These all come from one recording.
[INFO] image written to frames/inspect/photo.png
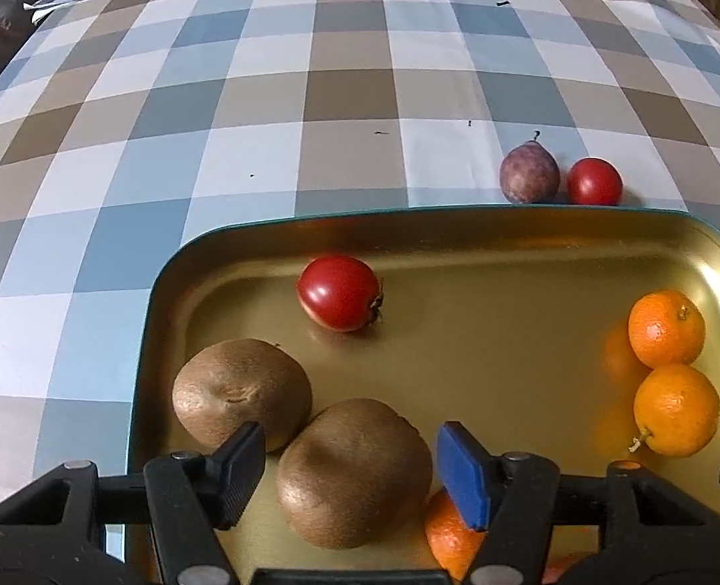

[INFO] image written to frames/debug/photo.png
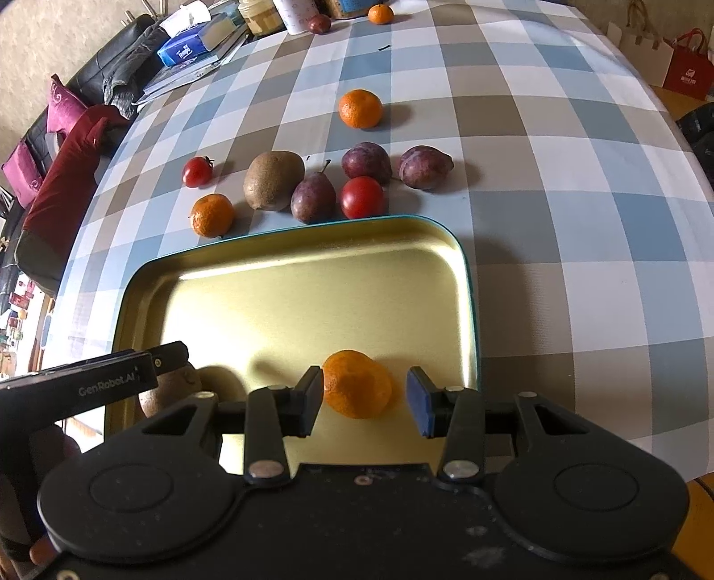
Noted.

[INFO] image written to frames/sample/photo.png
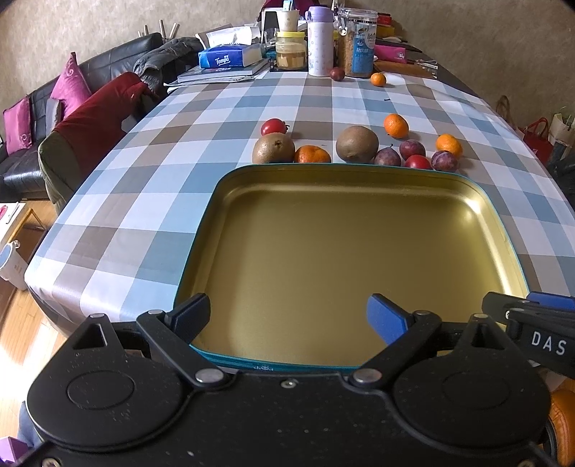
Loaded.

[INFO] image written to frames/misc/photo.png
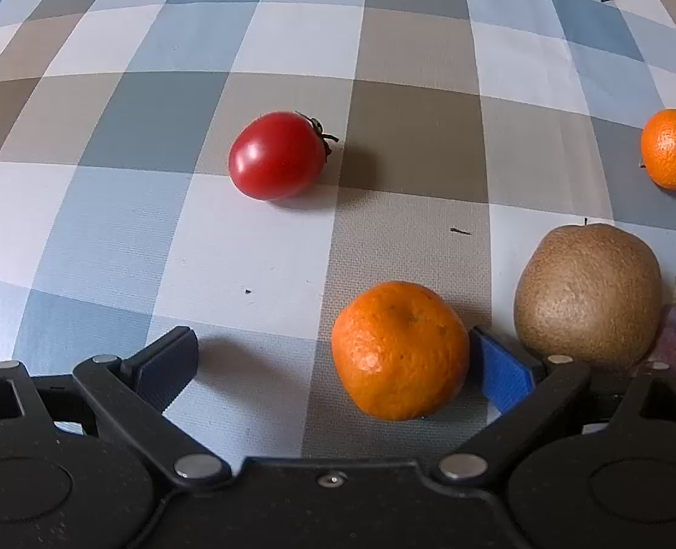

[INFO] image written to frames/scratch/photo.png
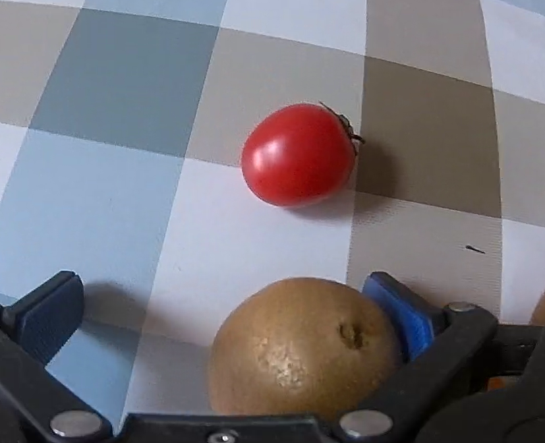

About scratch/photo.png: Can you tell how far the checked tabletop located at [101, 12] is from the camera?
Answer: Roughly 7.7in
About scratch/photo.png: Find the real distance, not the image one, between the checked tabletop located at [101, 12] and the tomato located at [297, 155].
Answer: Roughly 4.6in
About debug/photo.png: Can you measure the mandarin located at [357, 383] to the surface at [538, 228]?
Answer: Roughly 6.9in
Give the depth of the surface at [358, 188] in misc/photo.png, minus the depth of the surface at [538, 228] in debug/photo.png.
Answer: -1.6in
